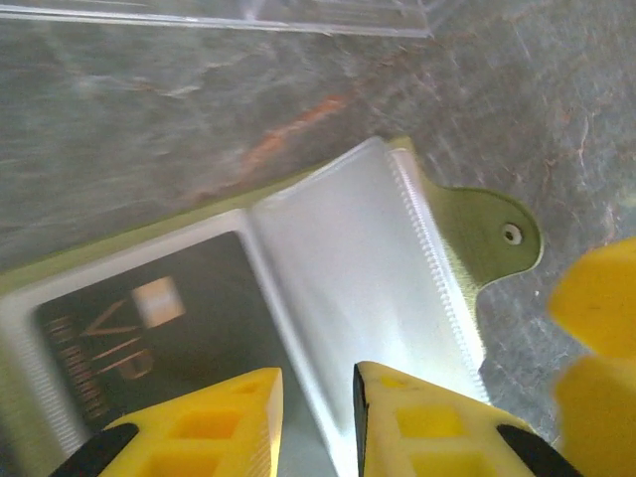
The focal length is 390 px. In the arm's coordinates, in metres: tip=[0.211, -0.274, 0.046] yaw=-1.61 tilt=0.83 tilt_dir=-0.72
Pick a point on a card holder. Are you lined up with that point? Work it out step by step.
Card holder: pixel (477, 229)
Spot straight below the gripper: (254, 365)
Offset right in the picture: about 0.102 m
Offset up in the picture: about 0.051 m
Picture right, in the arm's axes = (cos(yaw), sin(yaw)) = (cos(-1.61), sin(-1.61)) = (-0.039, -0.999)
Picture up, in the arm's axes = (-sin(yaw), cos(yaw)) = (0.999, -0.039)
Move = offset right * picture right + offset up * picture up = 0.102 * (-0.039, -0.999) + 0.051 * (0.999, -0.039) = (0.047, -0.104) m
New position = tip + move = (0.211, -0.274) + (0.047, -0.104) = (0.258, -0.378) m
Length of the move = sqrt(0.047^2 + (-0.104)^2) = 0.114 m
Lined up (within 0.02 m)? 0.114 >= 0.02, so no
